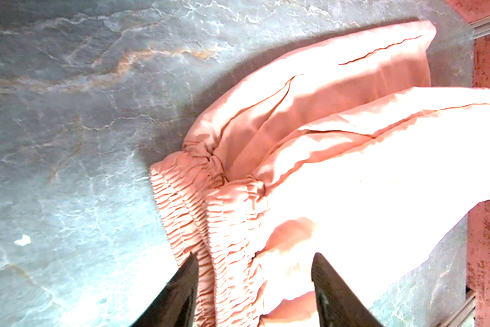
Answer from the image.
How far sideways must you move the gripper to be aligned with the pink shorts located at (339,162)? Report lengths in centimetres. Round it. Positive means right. +7
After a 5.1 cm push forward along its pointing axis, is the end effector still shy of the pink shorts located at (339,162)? Yes
